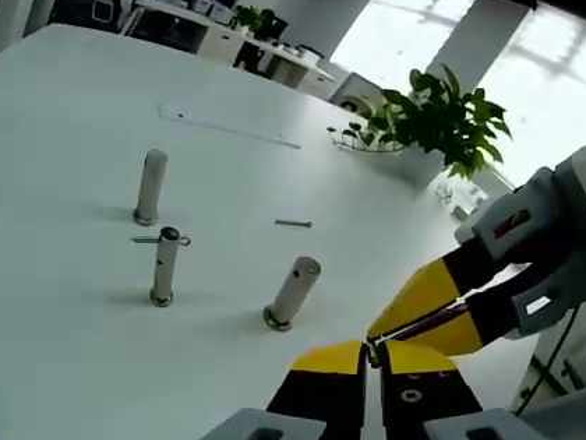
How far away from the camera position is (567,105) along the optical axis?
1.464 metres

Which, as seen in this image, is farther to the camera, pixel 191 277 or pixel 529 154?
pixel 529 154

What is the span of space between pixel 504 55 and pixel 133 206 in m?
3.037

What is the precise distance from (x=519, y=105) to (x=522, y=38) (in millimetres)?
765

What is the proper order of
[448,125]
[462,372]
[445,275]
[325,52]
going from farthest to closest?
[325,52] > [448,125] > [462,372] > [445,275]

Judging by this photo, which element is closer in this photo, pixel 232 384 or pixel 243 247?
pixel 232 384

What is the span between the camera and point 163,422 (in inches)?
5.13

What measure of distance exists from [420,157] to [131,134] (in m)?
0.709

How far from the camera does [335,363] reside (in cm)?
9.1

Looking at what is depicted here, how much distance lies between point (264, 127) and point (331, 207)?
257mm

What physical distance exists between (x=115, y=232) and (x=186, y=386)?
5.47 inches

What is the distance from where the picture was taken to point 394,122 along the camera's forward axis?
0.776 m

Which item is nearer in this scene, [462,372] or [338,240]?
[462,372]

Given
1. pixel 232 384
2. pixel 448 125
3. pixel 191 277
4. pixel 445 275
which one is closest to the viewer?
pixel 445 275

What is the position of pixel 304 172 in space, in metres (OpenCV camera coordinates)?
(0.019, -0.081, 0.505)

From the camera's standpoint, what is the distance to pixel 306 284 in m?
0.204

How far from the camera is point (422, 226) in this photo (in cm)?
56.0

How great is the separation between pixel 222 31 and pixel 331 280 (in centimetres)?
288.9

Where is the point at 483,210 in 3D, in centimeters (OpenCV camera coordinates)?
(9.1, -0.4, 12.2)

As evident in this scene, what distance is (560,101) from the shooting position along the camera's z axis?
4.962 ft

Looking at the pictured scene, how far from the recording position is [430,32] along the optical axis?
2.704 m

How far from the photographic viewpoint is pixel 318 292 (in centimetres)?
28.1

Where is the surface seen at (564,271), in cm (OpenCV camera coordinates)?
(13.5, 2.9, 10.2)
